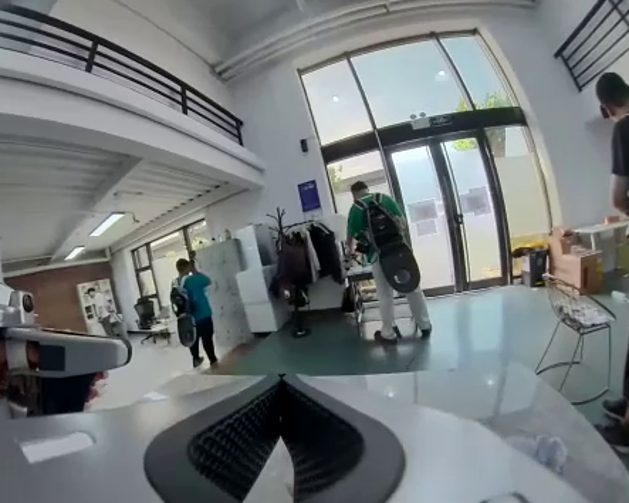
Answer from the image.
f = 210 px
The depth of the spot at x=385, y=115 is 10.3 feet.
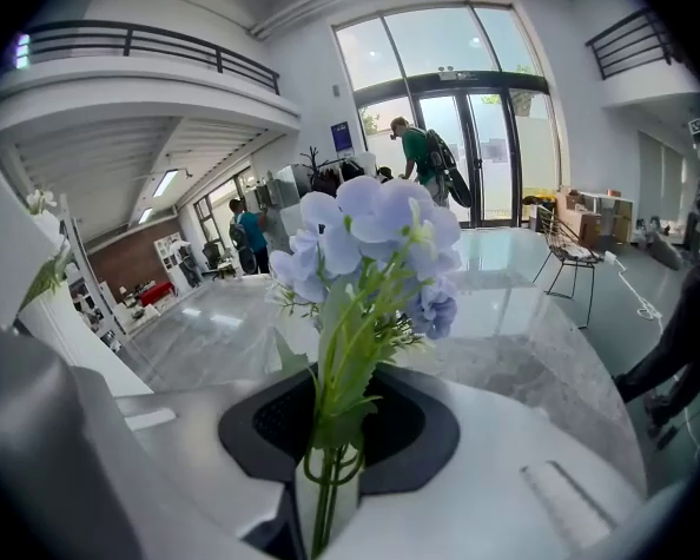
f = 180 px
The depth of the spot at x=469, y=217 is 8.8 feet.
